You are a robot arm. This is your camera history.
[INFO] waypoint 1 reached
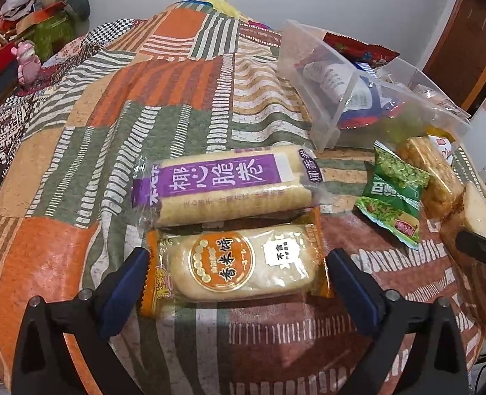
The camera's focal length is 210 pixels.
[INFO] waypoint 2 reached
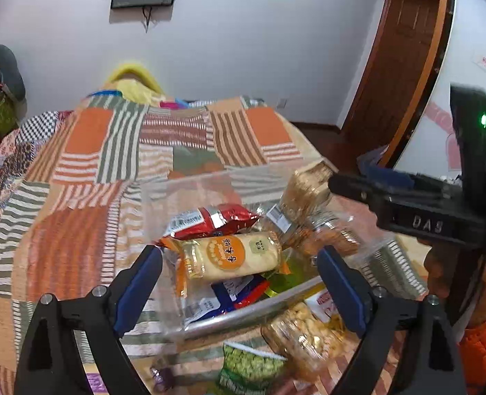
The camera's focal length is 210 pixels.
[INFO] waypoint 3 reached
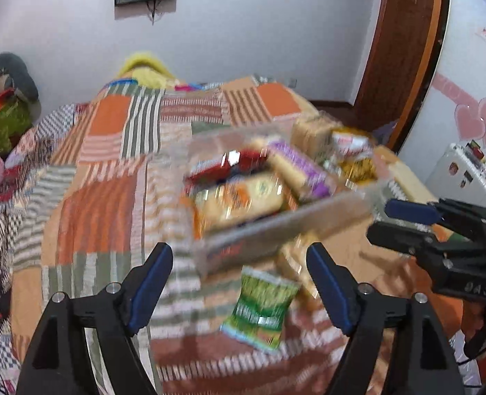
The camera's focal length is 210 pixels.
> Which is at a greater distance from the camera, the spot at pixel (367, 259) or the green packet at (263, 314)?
My answer is the spot at pixel (367, 259).
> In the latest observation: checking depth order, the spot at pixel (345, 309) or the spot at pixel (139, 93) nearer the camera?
It's the spot at pixel (345, 309).
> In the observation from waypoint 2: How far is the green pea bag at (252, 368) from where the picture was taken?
Roughly 5.4 inches.
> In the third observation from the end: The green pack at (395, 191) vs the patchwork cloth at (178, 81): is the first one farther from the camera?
no
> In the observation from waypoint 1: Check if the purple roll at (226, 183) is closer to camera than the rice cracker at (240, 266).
no
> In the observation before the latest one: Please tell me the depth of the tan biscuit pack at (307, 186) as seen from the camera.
Approximately 8.6 inches.
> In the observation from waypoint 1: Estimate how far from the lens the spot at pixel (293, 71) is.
8.0 inches, roughly.
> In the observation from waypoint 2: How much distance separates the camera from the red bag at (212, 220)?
7.1 inches.
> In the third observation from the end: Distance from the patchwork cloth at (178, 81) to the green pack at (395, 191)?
About 9.5 inches apart.
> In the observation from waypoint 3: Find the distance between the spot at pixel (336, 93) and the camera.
Roughly 76.7 inches from the viewpoint.
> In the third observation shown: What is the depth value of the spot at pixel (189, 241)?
It's 6.6 inches away.
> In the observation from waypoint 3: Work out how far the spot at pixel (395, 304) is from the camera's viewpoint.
I'd estimate 2.4 inches.
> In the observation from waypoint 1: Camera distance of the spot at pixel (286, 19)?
Depth: 43.4 inches.
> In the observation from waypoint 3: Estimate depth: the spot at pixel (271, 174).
The depth is 8.1 inches.
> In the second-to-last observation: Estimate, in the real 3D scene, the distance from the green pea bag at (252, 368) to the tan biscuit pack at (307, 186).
About 7.4 inches apart.
